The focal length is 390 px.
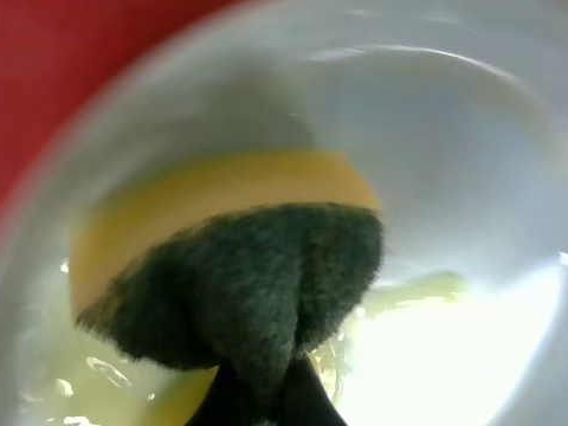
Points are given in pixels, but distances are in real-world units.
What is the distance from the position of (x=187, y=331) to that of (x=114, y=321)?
0.70 inches

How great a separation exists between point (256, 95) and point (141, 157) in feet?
0.091

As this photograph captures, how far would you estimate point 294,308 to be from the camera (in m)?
0.082

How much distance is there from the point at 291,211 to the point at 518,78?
0.208ft

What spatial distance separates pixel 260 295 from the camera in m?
0.077

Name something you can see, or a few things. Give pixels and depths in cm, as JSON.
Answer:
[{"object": "sponge", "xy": [233, 284], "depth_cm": 7.7}]

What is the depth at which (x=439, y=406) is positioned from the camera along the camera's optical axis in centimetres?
12.0

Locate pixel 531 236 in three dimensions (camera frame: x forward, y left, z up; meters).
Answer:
(0.112, -0.071, -0.007)

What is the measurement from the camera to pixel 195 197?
80 millimetres

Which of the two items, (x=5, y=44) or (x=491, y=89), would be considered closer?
(x=5, y=44)

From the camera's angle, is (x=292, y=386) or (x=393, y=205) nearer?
(x=292, y=386)

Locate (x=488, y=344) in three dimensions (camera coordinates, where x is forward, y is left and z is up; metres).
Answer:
(0.117, -0.061, -0.040)

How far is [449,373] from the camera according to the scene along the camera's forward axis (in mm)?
117

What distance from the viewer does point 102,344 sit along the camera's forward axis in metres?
0.091

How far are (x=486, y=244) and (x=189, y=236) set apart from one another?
82 mm

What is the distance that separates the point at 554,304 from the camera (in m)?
0.119

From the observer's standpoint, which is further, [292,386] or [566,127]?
[566,127]

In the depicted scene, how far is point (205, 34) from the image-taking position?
2.90 inches
